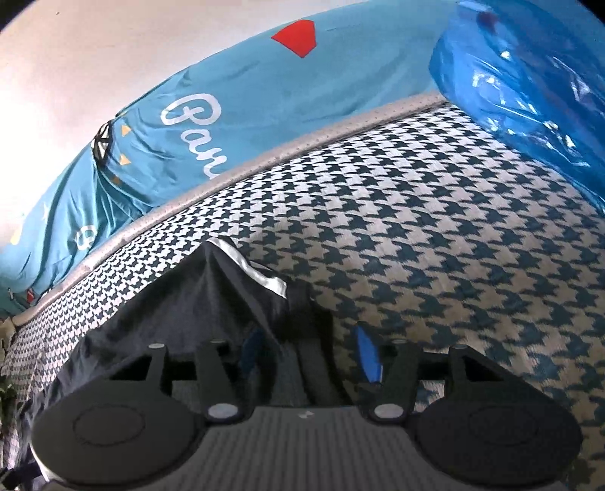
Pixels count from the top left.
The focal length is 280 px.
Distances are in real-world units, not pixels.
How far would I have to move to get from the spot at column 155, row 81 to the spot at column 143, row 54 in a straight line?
About 2.3in apart.
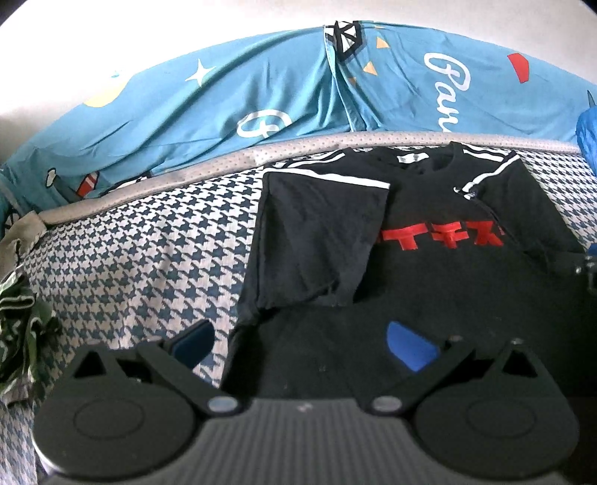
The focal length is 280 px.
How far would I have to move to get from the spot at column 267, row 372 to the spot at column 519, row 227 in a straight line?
About 11.3in apart.
